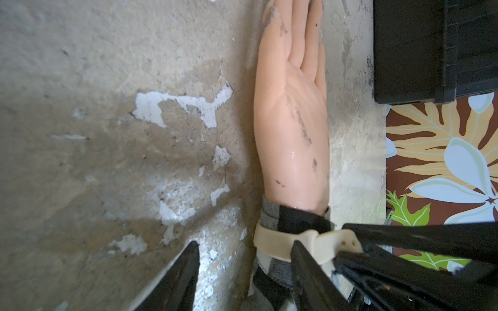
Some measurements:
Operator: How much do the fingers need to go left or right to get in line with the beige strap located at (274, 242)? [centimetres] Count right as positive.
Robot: +1.7
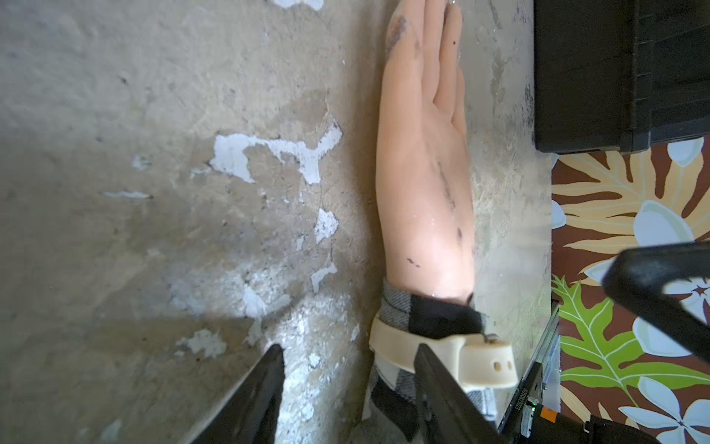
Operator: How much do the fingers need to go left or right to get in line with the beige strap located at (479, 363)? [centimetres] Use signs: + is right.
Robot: +5.1
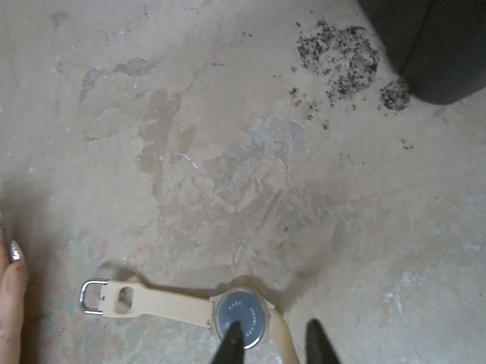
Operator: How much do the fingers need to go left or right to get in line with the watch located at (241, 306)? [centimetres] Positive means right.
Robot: -1.9
